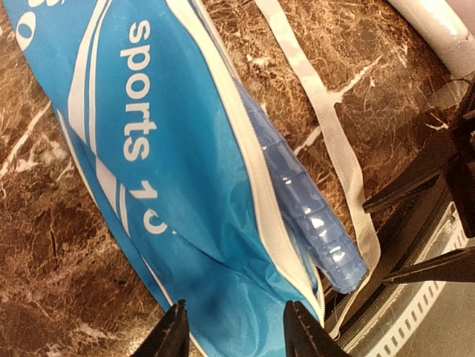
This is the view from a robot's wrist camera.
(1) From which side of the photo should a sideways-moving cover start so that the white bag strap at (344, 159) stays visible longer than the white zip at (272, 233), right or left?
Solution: left
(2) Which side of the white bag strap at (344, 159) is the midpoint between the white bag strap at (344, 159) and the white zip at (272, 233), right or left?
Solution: left
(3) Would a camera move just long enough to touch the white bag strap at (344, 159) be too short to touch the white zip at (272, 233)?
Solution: no
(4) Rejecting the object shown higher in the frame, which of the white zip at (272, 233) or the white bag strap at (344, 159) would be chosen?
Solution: the white zip
